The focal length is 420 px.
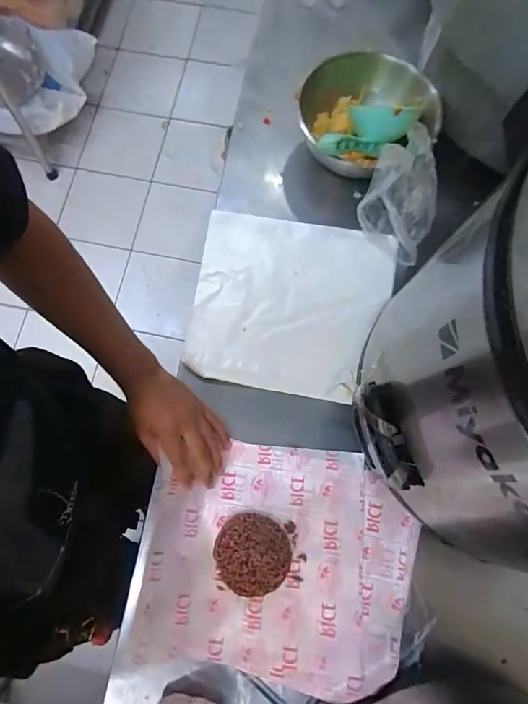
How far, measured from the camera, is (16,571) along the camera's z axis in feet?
1.003

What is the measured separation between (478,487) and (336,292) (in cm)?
30.4

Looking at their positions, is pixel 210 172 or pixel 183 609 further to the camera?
pixel 210 172

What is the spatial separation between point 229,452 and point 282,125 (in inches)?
19.21

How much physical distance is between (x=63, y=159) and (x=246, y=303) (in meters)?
1.319

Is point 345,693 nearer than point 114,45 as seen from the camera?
Yes

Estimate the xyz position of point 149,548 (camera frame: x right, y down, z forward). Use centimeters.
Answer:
(-13.3, 22.0, 44.9)

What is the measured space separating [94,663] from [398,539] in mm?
1050

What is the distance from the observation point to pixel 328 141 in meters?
0.546

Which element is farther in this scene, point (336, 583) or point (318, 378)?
point (318, 378)

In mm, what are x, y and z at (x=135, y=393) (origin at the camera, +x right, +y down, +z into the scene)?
(-155, 48, 477)

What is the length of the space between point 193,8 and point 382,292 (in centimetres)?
180.0

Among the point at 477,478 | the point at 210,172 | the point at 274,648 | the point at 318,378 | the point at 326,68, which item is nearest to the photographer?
the point at 477,478

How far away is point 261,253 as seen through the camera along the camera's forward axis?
24.29 inches

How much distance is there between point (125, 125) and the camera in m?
1.604

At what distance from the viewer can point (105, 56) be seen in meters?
1.608

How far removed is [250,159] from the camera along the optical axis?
0.693 m

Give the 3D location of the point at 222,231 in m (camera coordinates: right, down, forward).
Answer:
(-0.068, -0.174, 0.617)

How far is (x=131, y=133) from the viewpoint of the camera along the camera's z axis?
5.283ft

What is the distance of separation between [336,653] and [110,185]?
159.8 cm

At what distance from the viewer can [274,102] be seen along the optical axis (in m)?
0.683

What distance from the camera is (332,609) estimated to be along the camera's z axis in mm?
483

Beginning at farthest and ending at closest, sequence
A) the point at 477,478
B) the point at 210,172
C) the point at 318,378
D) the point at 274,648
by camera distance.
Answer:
the point at 210,172 > the point at 318,378 > the point at 274,648 > the point at 477,478
